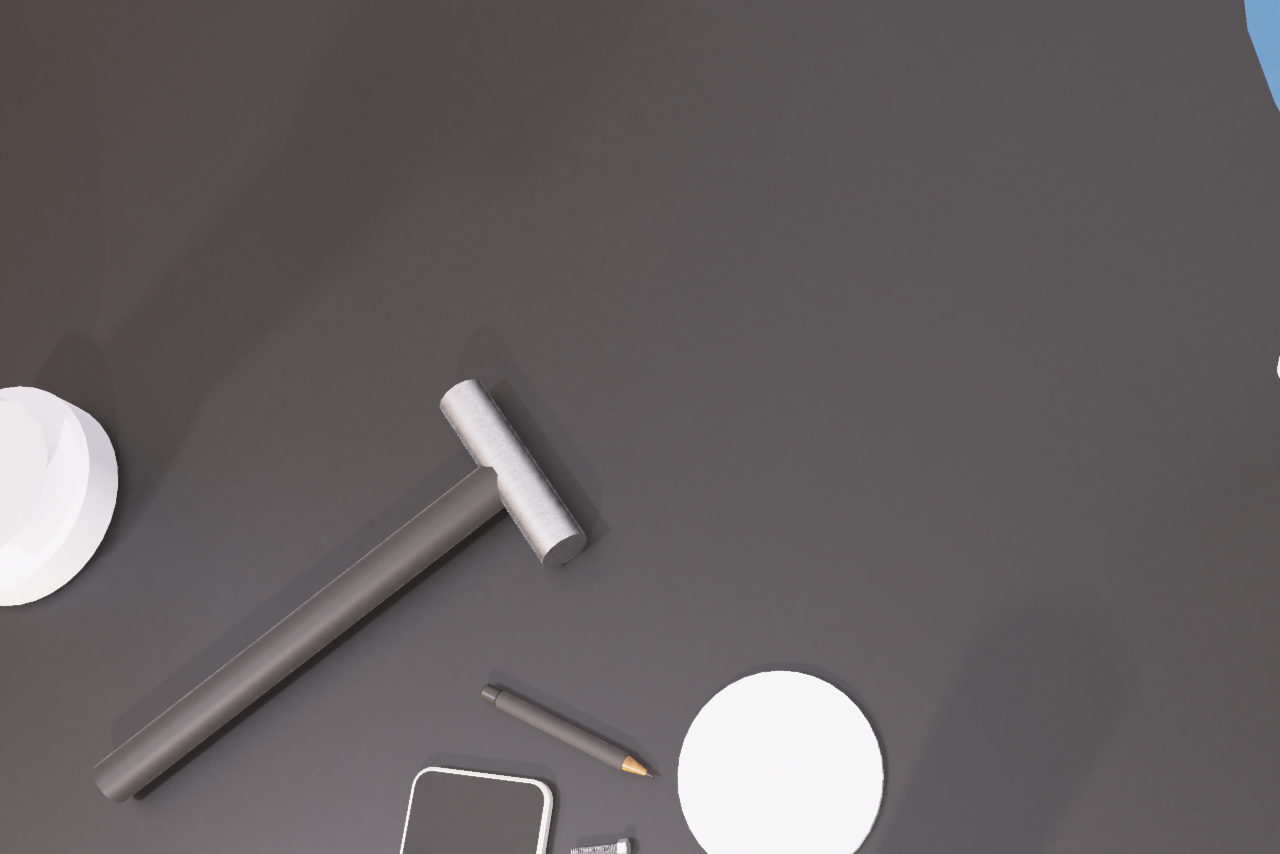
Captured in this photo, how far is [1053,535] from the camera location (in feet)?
2.409

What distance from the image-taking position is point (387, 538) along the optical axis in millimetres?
823

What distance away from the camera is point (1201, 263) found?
0.754 m

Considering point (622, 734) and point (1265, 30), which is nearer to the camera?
point (1265, 30)

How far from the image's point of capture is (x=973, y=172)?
80.6 cm

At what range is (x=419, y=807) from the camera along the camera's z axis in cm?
78.1

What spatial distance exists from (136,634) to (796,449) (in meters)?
0.388

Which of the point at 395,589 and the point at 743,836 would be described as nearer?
the point at 743,836

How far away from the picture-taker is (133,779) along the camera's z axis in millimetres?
823

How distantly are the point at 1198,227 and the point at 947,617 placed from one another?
0.748ft

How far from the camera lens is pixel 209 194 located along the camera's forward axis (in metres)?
0.961

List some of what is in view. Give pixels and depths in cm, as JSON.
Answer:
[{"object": "coaster", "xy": [780, 769], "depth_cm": 73.5}]

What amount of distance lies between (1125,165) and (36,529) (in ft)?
2.040

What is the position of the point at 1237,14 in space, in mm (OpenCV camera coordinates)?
(303, -209, 789)

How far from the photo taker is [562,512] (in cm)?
79.5

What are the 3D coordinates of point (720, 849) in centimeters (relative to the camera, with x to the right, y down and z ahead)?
(3.8, 19.9, 73.2)

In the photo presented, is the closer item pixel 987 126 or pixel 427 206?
pixel 987 126

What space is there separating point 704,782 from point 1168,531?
0.247m
